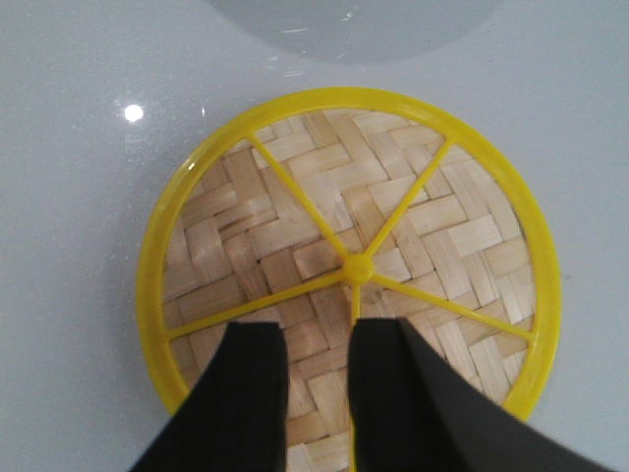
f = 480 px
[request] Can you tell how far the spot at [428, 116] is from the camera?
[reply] I'd estimate 27.6 centimetres.
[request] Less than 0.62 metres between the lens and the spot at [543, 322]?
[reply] yep
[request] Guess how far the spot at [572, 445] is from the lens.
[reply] It's 25.9 centimetres away.
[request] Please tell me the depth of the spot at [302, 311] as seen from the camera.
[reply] About 23.1 centimetres from the camera.
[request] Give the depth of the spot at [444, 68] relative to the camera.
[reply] 31.0 centimetres, roughly.
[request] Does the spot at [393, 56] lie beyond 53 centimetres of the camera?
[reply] nope
